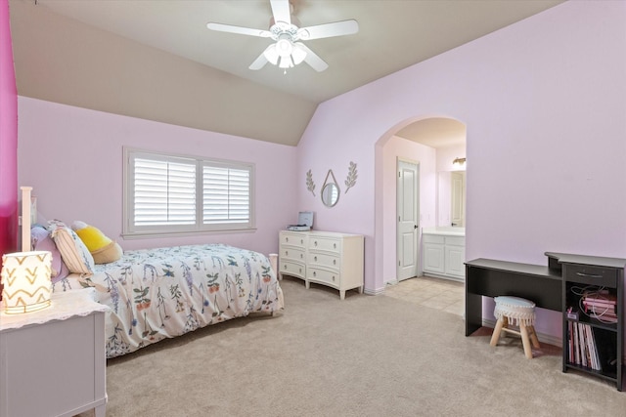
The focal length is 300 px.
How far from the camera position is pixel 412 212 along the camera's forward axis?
217 inches

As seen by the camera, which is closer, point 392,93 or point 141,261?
point 141,261

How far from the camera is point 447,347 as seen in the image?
8.78 ft

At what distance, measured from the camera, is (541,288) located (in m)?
2.72

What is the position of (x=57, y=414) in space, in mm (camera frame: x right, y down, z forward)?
(-1359, 1097, 1579)

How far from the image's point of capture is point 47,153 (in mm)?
3270

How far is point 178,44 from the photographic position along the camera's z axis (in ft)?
10.7

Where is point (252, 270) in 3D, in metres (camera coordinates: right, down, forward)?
(-0.66, 0.67, 3.25)

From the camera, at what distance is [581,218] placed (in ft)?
8.39

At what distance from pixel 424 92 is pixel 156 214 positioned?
3.83 m

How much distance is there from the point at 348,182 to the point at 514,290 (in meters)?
2.56

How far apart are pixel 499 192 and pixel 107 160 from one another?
4.49 meters

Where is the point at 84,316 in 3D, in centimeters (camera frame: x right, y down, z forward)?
(-126, 60, 165)

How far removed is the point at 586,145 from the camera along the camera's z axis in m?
2.54

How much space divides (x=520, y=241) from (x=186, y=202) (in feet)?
13.6

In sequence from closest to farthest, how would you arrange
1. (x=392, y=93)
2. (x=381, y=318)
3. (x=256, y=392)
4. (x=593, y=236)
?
(x=256, y=392) → (x=593, y=236) → (x=381, y=318) → (x=392, y=93)

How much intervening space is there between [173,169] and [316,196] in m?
2.30

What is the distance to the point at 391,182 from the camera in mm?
5020

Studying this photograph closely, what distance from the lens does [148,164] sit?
13.0 ft

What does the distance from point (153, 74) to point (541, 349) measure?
4959 millimetres

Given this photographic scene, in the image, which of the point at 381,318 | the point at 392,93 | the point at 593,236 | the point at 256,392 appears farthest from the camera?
the point at 392,93

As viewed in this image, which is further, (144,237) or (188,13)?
(144,237)

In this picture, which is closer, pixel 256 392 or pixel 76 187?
pixel 256 392
